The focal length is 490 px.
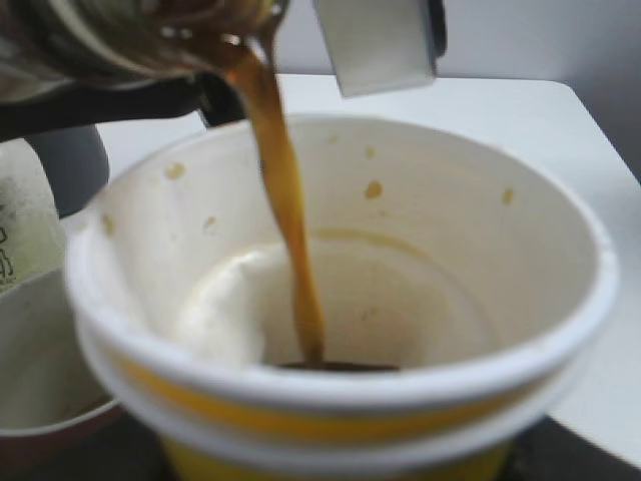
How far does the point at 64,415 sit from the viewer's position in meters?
0.208

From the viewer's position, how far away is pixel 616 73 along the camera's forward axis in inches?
22.58

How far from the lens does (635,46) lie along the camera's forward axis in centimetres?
55.3

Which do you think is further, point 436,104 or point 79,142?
point 436,104

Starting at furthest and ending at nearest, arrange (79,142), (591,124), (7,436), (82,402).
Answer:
(591,124) → (79,142) → (82,402) → (7,436)

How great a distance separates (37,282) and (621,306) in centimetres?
31.3

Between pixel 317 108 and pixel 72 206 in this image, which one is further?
pixel 317 108

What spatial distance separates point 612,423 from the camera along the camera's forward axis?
23.9 centimetres

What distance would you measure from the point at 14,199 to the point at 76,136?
5.27 inches

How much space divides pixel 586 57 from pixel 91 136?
530mm

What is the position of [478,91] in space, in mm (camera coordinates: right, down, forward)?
(180, -151, 565)

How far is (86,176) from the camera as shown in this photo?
365mm

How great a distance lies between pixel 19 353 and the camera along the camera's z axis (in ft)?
0.629

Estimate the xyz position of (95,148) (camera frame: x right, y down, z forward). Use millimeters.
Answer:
(-167, -56, 369)

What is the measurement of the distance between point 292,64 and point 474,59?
0.221 m

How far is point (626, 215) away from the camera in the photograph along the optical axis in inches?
14.81

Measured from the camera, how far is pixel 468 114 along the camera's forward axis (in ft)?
1.679

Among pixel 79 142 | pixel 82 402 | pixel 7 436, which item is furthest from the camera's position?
pixel 79 142

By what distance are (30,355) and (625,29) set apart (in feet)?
2.057

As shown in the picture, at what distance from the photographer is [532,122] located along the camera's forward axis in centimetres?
50.0

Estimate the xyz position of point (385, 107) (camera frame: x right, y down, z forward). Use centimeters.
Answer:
(6.9, -12.4, 52.9)

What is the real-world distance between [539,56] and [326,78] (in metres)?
0.249

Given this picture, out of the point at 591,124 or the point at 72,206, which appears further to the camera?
the point at 591,124
